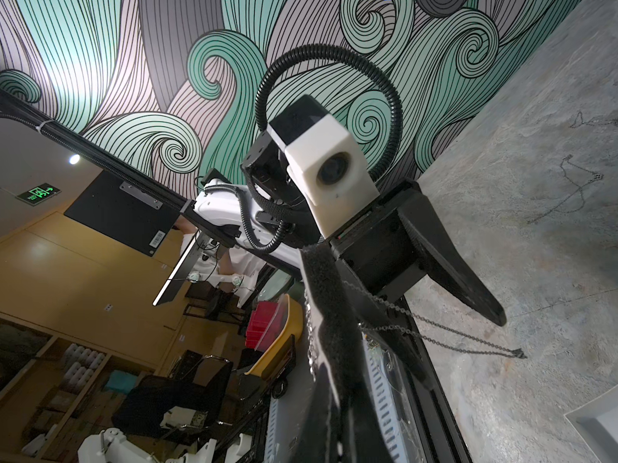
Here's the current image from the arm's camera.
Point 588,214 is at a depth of 306 millimeters.
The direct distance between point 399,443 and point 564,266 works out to 320 millimeters.
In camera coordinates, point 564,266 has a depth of 302 millimeters.
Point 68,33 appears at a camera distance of 608 millimeters.
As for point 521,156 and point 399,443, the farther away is point 521,156.
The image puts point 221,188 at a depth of 406 millimeters.
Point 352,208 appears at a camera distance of 181 millimeters.
